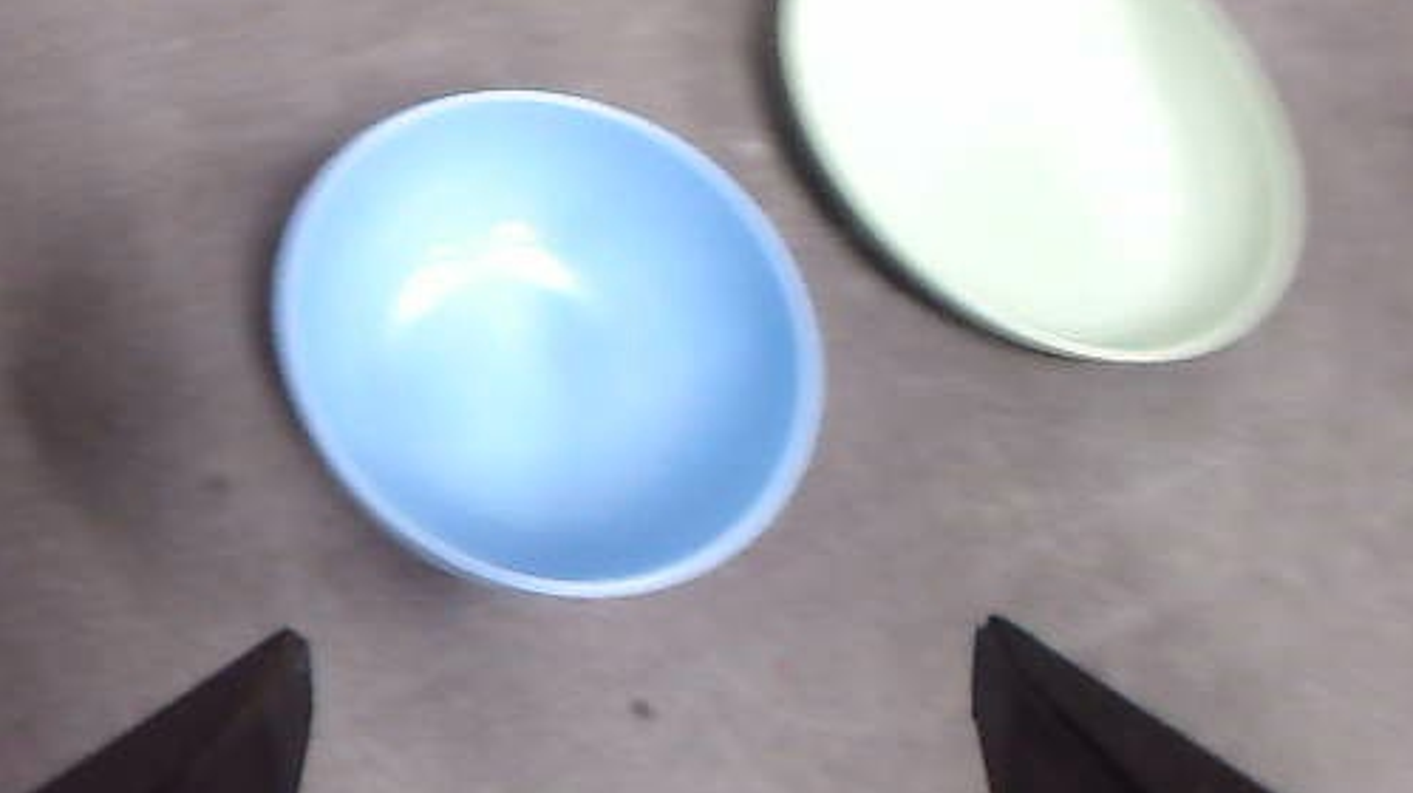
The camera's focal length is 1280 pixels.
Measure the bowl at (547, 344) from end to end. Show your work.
Actual span: about 14.2 cm
Edge pixels: (350, 146), (746, 542)
Span in the image = sqrt((746 - 350)^2 + (542 - 146)^2) = 560 px
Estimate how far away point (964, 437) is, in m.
0.41
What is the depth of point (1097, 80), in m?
0.49
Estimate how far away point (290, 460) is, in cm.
33.9
